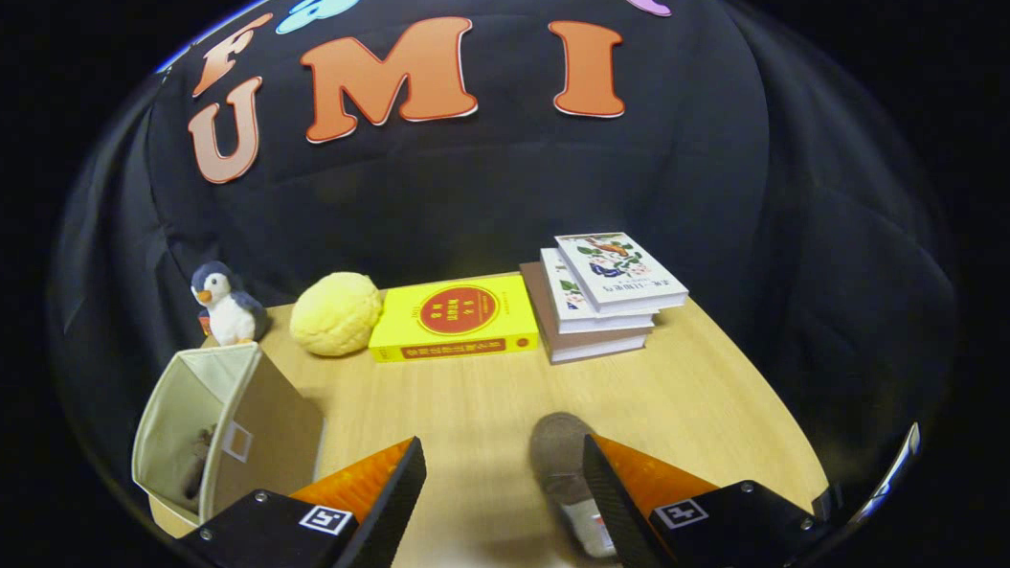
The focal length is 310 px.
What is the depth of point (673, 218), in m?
0.64
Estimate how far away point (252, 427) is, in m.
0.21
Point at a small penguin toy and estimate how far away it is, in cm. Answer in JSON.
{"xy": [236, 325], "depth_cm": 45.3}
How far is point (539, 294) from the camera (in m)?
0.52
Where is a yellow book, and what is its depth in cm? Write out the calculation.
Position in the image: (458, 318)
Edge pixels: (374, 327), (532, 311)
Size in the image = √((532 - 374)² + (327 - 311)²) = 159 px
True size ≈ 25.3 cm
Depth = focal length × true size / size in the image = 310 × 25.3 / 159 = 49.3 cm
